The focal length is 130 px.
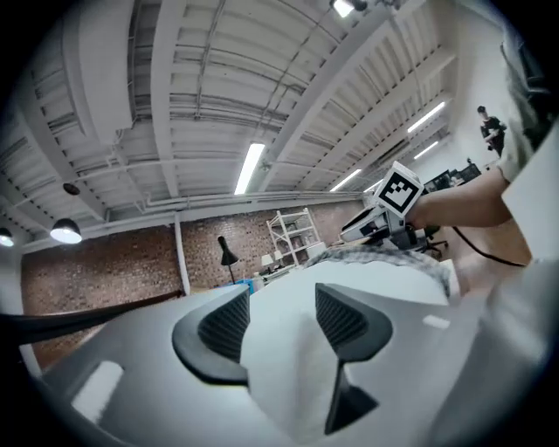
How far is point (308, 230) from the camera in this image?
12.075ft

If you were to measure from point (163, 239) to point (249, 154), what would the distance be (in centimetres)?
242.6

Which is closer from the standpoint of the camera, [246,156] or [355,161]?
[246,156]

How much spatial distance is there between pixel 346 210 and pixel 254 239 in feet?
13.718

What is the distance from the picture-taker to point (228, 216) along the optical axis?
10.101 ft

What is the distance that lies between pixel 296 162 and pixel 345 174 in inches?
85.08

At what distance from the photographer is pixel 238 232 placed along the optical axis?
3048 millimetres

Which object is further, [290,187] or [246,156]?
[290,187]

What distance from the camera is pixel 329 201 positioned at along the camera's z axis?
4.983 m

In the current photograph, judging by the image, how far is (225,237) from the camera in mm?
2848

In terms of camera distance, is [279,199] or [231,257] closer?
[231,257]

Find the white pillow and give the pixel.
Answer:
(293, 381)

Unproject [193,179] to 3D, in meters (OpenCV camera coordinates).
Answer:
(-1.844, -0.831, 2.332)

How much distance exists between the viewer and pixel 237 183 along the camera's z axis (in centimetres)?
214.0

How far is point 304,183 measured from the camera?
3.953m

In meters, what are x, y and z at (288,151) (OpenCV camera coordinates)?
(0.087, -1.226, 2.203)

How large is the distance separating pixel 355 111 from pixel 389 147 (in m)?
2.004

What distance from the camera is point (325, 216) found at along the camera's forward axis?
183.67 inches
